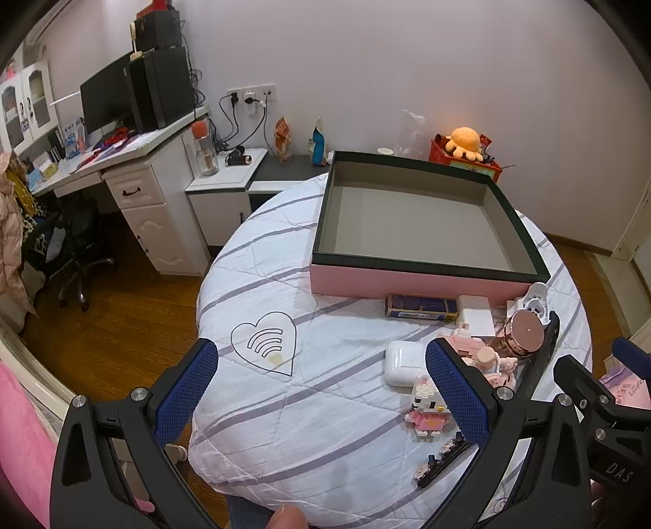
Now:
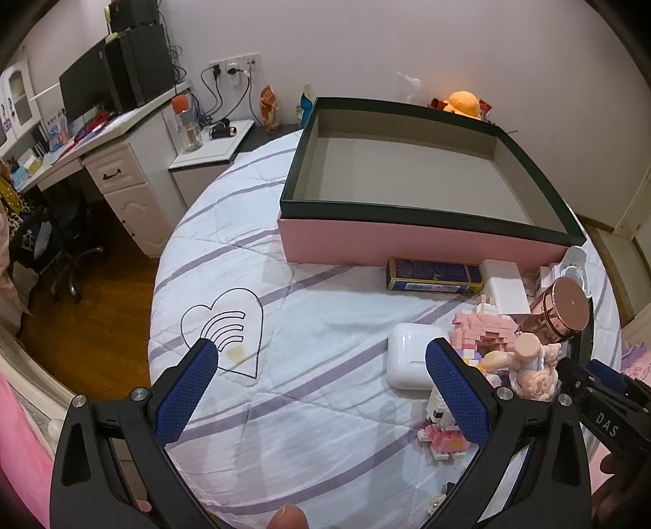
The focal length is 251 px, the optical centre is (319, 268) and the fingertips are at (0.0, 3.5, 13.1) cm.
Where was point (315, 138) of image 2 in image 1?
[331, 189]
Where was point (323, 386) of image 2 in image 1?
[339, 382]
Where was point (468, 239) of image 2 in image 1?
[448, 281]
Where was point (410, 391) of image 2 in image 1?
[399, 387]
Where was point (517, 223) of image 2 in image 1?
[488, 269]
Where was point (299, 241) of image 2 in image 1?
[324, 280]
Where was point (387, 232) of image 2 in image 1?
[388, 276]
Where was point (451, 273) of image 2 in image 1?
[432, 305]
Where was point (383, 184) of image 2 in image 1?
[386, 232]
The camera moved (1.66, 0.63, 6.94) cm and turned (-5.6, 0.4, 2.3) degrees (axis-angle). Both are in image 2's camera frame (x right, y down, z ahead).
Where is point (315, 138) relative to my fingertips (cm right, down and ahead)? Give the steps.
Match in image 1: (331, 189)
Lens distortion: too large to triangulate
Depth ~ 28.8 cm
Right of the camera ~ -0.6 cm
Down from the camera ~ -16.3 cm
Offset = (right, down, depth) - fingertips = (-0.6, -16.3, 28.8) - (0.0, 3.5, 13.1) = (-0.6, -19.8, 15.7) cm
If I closed now, would that point be between the fingertips? no
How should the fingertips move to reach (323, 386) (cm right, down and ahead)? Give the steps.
Match in image 1: (339, 382)
Lens distortion: small
Corrected for the turn = (339, 382) rotated by (5.6, -0.4, -2.3) degrees = (340, 353)
Parallax in y = 353 - 386 = -33 px
Pixels from centre = 353 - 268 = 85 px
Depth = (focal length * move down - pixels from centre * move ahead) / parallax = (251 * 0.63 - 85 * 6.94) / (-33) = (158.13 - 589.9) / (-33) = -431.77 / (-33) = 13.1 cm
Right of the camera ~ 0.2 cm
Down from the camera ~ 6.7 cm
Offset = (right, down, depth) - fingertips = (0.2, 6.7, 13.1) - (0.0, 3.5, 13.1) = (0.2, 3.2, 0.0) cm
If I closed now, would that point be between the fingertips? no
